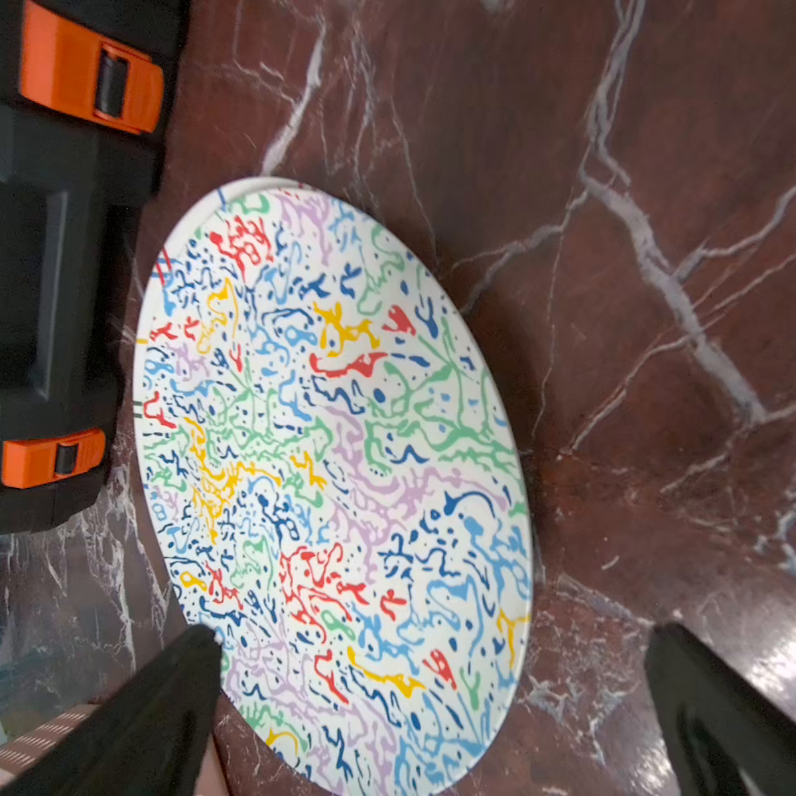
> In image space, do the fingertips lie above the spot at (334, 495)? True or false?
false
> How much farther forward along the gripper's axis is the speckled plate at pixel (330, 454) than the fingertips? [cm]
roughly 10.2 centimeters
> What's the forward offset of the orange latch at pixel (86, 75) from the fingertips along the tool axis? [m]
roughly 0.182 meters
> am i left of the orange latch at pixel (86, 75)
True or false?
false
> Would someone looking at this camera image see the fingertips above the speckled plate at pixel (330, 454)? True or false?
false
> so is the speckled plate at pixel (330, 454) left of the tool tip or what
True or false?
true
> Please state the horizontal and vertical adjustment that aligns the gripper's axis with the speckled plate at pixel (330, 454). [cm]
4.6 centimeters left and 2.3 centimeters down
